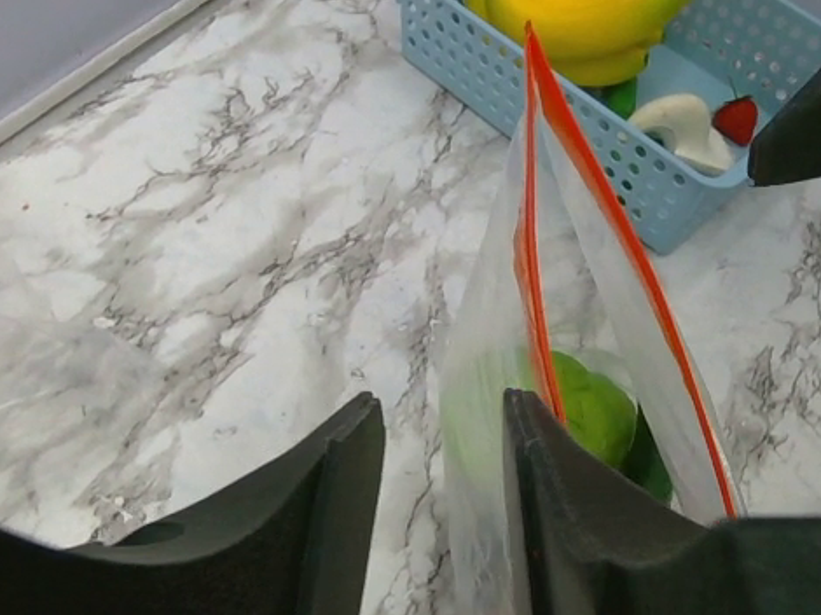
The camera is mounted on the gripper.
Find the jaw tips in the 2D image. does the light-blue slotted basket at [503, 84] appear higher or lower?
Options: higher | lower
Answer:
higher
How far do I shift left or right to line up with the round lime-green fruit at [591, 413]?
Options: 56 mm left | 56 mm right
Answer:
56 mm right
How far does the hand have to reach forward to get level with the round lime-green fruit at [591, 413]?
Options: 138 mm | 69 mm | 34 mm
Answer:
69 mm
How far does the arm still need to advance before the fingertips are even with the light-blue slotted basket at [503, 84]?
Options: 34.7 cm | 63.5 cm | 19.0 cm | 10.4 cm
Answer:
34.7 cm
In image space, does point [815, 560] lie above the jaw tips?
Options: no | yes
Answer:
no
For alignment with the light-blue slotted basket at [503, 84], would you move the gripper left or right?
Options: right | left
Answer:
right
